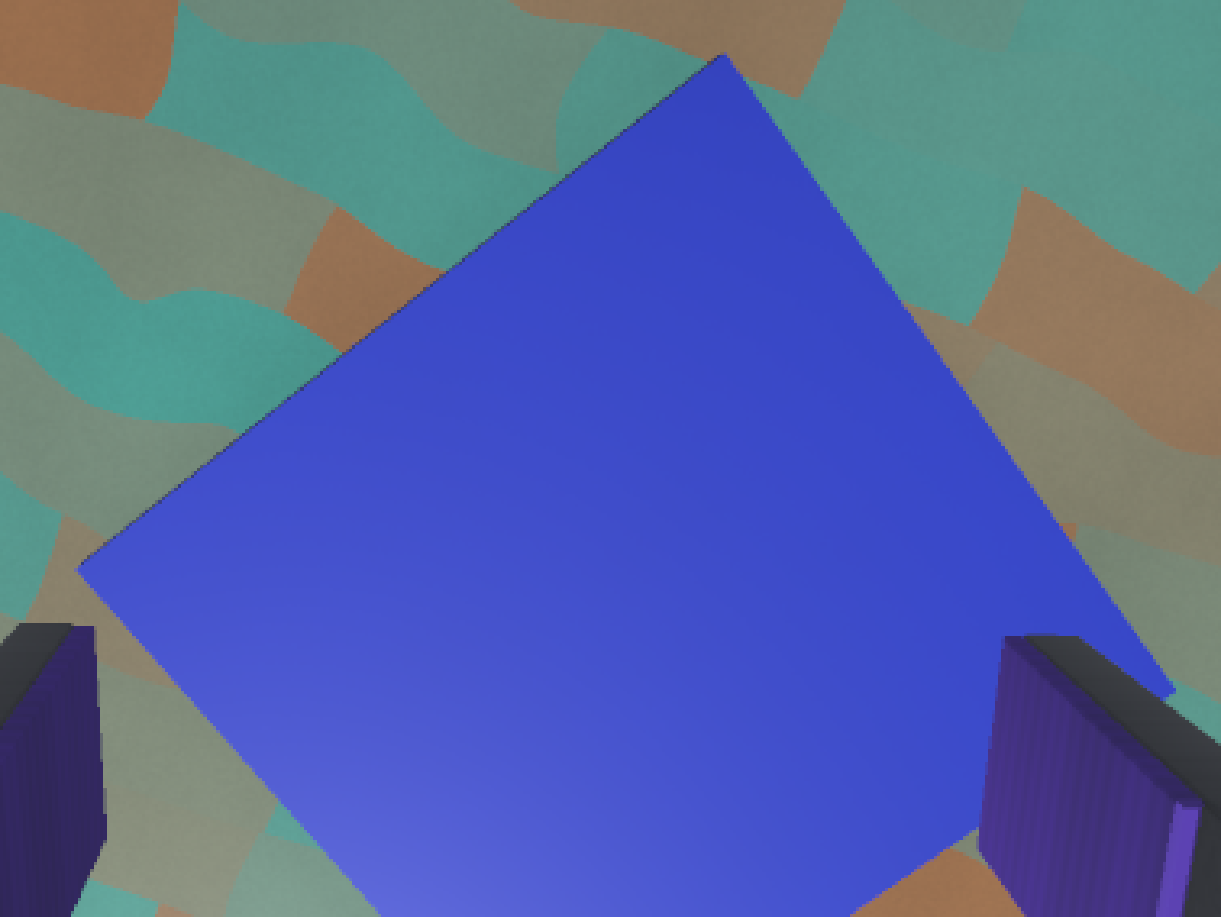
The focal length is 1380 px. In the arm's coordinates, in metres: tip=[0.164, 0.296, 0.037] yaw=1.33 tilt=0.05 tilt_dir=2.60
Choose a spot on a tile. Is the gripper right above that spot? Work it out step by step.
Tile: at (618, 595)
Spot straight below the gripper: (512, 588)
Offset right in the image ≈ 0.014 m
Offset up in the image ≈ -0.001 m
Image right, in the arm's axes = (cos(yaw), sin(yaw)) = (cos(1.33), sin(1.33)) = (0.238, 0.971)
Image up, in the arm's axes = (-sin(yaw), cos(yaw)) = (-0.971, 0.238)
Move = offset right × image right + offset up × image up = 0.014 × (0.238, 0.971) + (-0.001) × (-0.971, 0.238) = (0.004, 0.013) m
Goal = tip + move = (0.164, 0.296) + (0.004, 0.013) = (0.168, 0.309) m
Length of the move = √(0.004² + 0.013²) = 0.014 m
Lined up (within 0.02 m)? 0.014 < 0.02, so yes
